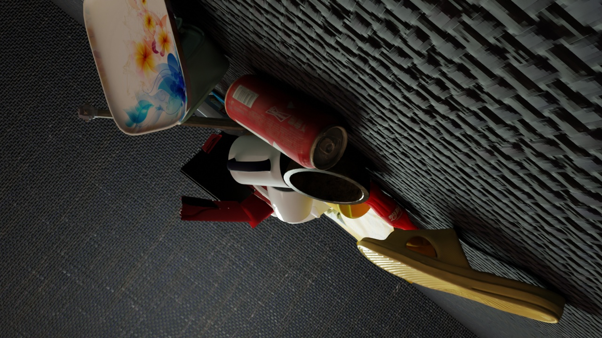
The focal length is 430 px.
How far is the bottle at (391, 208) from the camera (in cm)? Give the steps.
Edge pixels: (370, 185), (418, 229)
Actual size: about 10.1 cm
Size in pixels = sqrt((418 - 370)^2 + (229 - 185)^2) = 65 px
Distance = focal length * actual size / size in pixels = 430 * 10.1 / 65 = 66.8 cm
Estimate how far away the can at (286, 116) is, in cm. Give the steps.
Edge pixels: (231, 83), (341, 157)
Actual size: about 16.1 cm
Size in pixels = sqrt((341 - 231)^2 + (157 - 83)^2) = 133 px
Distance = focal length * actual size / size in pixels = 430 * 16.1 / 133 = 52.1 cm
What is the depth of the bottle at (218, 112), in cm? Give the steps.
Edge pixels: (208, 96), (250, 134)
Actual size: about 13.9 cm
Size in pixels = sqrt((250 - 208)^2 + (134 - 96)^2) = 57 px
Distance = focal length * actual size / size in pixels = 430 * 13.9 / 57 = 104.9 cm
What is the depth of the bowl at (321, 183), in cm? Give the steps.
Edge pixels: (293, 190), (364, 166)
Actual size: about 10.4 cm
Size in pixels = sqrt((364 - 293)^2 + (190 - 166)^2) = 75 px
Distance = focal length * actual size / size in pixels = 430 * 10.4 / 75 = 59.6 cm
